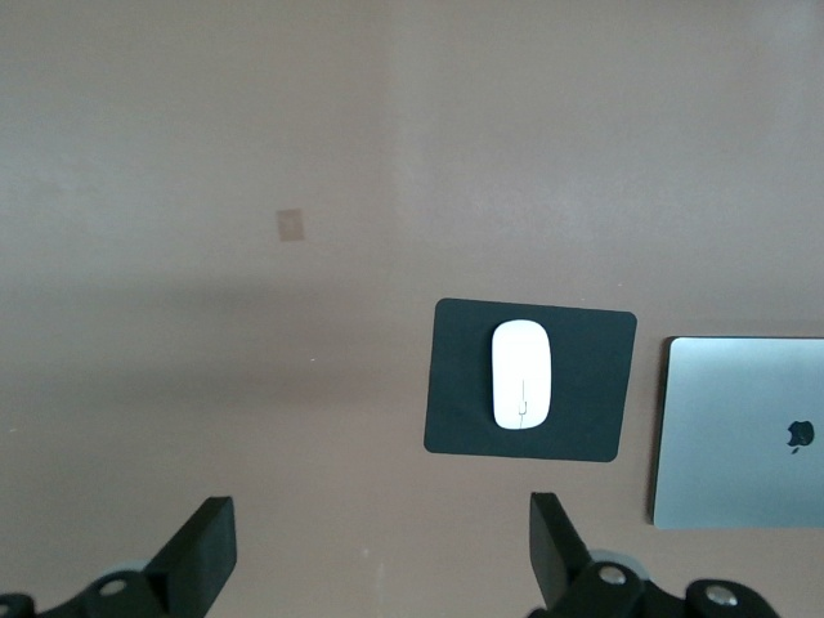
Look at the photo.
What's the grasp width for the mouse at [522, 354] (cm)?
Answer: 5.9
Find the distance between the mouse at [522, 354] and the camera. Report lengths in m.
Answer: 0.496
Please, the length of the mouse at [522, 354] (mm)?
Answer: 112
